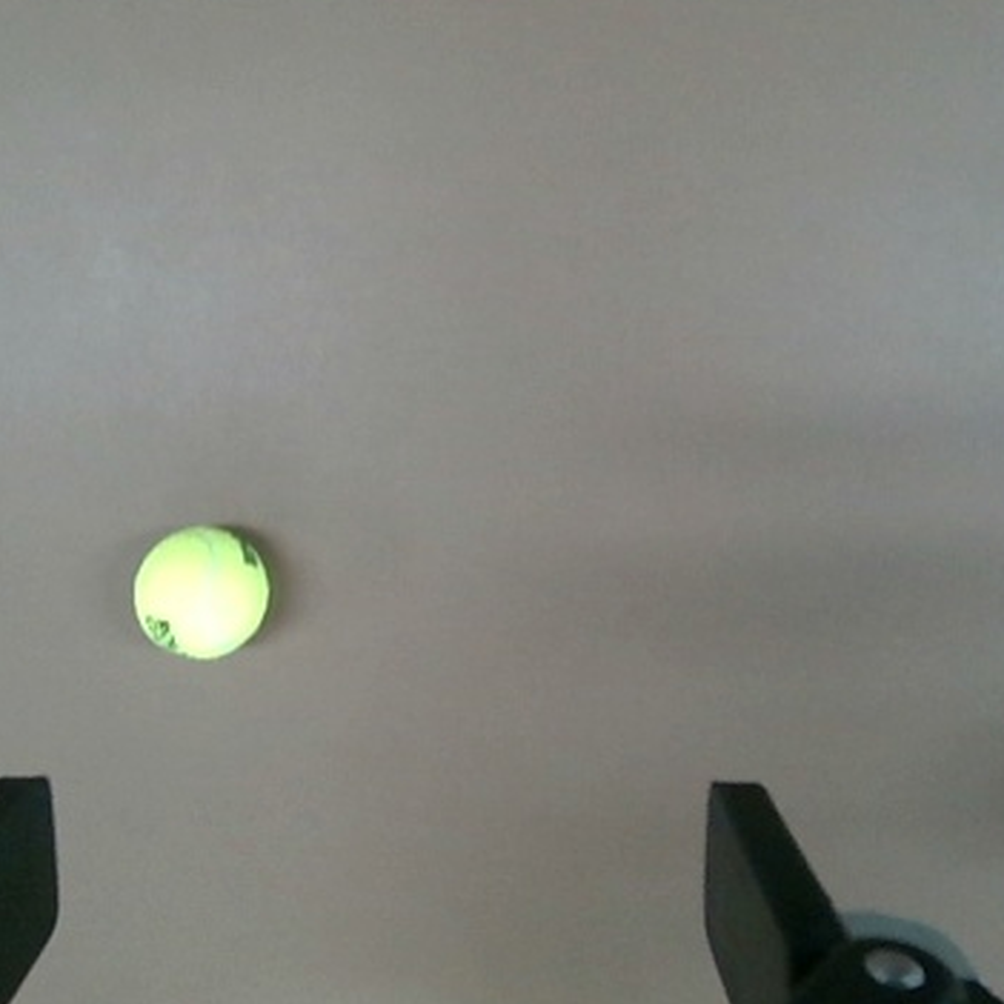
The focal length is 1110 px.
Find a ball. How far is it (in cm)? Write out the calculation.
Position in the image: (201, 579)
Edges: (135, 593), (267, 593)
Size in pixels = 267 - 135 = 132 px
Actual size ≈ 6.8 cm
Depth = focal length × actual size / size in pixels = 1110 × 6.8 / 132 = 57.2 cm
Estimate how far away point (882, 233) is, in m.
0.598
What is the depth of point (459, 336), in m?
0.604
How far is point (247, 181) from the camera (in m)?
0.600
